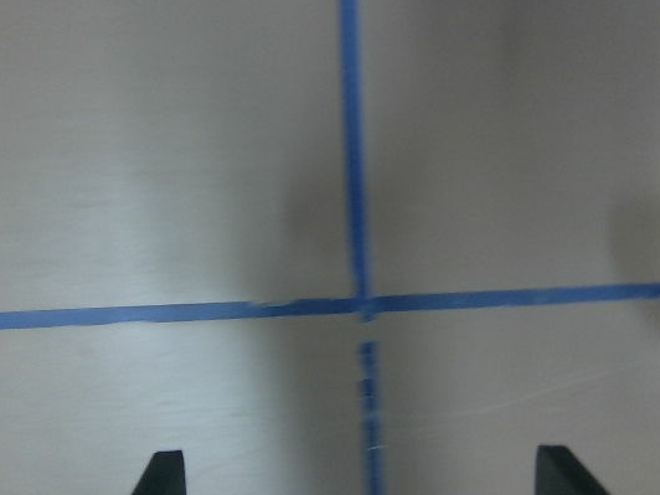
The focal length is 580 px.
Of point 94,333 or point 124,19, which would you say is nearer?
point 124,19

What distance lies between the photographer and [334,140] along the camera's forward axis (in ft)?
1.019

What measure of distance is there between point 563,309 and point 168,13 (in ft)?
0.894

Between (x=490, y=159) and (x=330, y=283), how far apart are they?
0.367 ft

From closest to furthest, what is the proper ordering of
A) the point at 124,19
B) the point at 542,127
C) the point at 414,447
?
the point at 124,19 → the point at 542,127 → the point at 414,447

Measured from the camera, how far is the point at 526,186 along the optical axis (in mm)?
324

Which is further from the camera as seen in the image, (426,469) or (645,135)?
(426,469)

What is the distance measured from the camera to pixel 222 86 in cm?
30.0

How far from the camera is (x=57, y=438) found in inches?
13.04

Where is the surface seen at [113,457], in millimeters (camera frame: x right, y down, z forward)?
(-129, 125, 336)

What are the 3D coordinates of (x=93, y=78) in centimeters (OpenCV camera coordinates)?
(-12.2, -8.7, 29.3)

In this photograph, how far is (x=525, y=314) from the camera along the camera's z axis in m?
0.339

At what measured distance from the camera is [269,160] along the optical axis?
1.016ft

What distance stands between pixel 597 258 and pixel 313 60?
0.196m

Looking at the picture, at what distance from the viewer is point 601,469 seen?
36.5 cm

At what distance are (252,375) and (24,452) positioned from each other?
0.142 metres

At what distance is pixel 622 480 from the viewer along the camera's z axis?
0.368m

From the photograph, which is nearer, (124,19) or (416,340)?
(124,19)

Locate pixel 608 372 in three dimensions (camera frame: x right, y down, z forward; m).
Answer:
(0.168, 0.076, 0.351)

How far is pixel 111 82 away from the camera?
294 millimetres

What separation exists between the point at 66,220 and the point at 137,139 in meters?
0.059

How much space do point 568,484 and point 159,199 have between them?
0.245m

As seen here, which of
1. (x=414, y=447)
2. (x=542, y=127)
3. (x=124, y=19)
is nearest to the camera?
(x=124, y=19)
